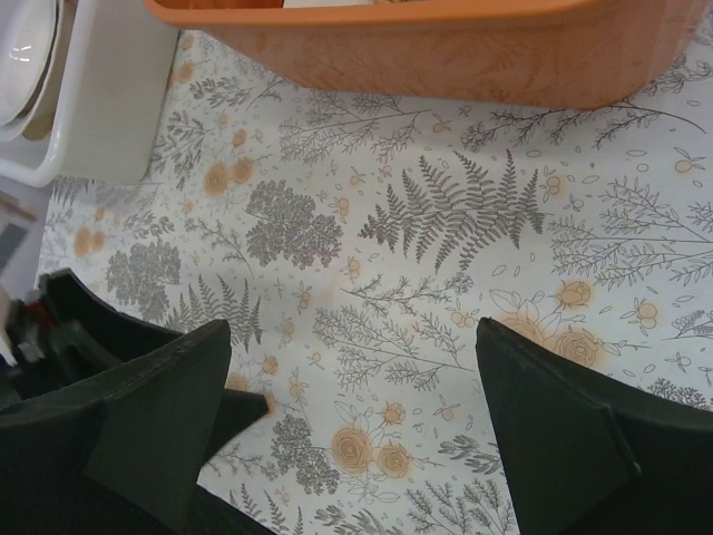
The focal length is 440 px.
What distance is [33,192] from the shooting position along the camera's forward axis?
2.289 feet

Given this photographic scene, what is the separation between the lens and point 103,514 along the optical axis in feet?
0.250

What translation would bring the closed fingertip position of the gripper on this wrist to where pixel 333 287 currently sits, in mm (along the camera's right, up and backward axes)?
(-20, 6, -259)

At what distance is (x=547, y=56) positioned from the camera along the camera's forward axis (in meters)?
0.225

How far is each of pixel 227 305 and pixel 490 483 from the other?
1.011 feet

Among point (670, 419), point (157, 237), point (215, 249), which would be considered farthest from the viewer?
point (157, 237)

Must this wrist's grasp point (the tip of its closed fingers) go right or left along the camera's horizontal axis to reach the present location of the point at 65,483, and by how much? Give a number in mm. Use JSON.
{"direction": "left", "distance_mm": 43}

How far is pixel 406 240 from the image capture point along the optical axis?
0.376 meters

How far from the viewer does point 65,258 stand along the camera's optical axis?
653 mm

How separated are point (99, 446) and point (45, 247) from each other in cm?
76.2

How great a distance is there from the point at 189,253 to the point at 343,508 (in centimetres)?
32.2

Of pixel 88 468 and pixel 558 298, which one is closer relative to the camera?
pixel 88 468

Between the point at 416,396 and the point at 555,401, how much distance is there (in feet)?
0.925

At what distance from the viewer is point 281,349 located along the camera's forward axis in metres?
0.434

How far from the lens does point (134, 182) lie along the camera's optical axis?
1.840 ft

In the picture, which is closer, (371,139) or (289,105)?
(371,139)

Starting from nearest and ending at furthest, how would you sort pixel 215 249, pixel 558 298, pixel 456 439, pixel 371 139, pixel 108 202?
pixel 558 298
pixel 456 439
pixel 371 139
pixel 215 249
pixel 108 202

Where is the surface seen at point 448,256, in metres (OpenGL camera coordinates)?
(0.074, 0.013, -0.357)

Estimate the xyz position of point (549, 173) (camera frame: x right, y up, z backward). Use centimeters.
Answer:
(14.3, 7.3, -32.3)

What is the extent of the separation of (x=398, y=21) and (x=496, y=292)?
20.6 cm

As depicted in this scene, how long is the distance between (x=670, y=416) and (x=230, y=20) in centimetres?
29.0

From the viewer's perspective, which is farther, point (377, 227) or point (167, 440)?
point (377, 227)

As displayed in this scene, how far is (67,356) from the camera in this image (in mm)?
199

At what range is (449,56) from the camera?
0.831ft

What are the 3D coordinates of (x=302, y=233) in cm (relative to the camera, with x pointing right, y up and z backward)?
(-5.4, 3.8, -43.2)

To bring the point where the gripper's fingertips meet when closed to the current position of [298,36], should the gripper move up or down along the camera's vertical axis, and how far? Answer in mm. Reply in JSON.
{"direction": "up", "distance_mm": 164}

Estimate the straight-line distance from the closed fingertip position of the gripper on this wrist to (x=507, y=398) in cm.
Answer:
5.5
